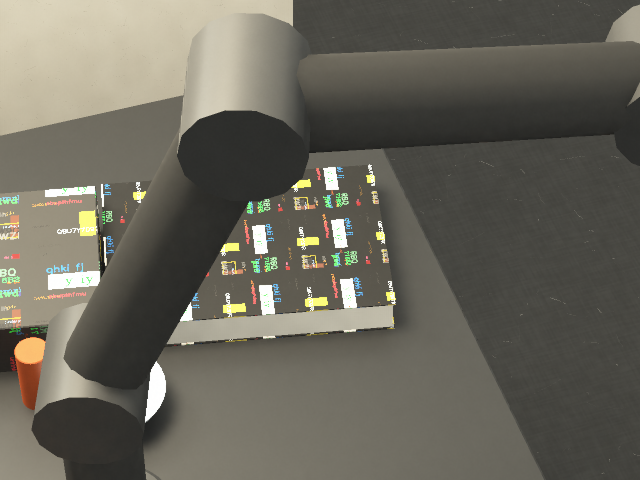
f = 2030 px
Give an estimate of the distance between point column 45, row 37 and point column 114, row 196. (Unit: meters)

0.31

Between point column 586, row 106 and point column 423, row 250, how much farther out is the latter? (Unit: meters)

0.46

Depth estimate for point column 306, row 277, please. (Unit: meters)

1.57

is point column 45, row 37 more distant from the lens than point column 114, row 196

Yes.

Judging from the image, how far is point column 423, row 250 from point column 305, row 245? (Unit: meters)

0.10

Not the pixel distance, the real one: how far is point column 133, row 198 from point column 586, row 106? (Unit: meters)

0.55

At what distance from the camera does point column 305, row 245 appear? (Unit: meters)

1.60

